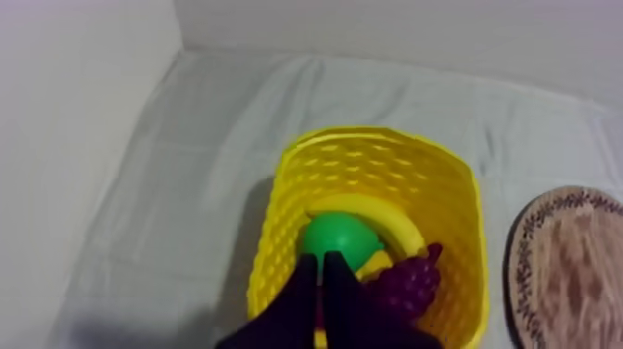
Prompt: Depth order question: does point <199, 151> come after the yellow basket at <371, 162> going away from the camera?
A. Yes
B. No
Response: A

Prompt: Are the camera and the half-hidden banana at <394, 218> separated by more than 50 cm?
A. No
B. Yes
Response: A

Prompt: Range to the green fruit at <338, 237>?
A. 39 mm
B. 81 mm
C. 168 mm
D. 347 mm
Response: D

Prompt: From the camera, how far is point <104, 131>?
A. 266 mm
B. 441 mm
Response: B

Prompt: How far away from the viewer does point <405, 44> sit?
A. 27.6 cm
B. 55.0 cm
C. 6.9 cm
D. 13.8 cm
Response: B

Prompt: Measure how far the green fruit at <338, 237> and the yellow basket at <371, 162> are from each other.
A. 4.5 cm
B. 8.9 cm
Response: B

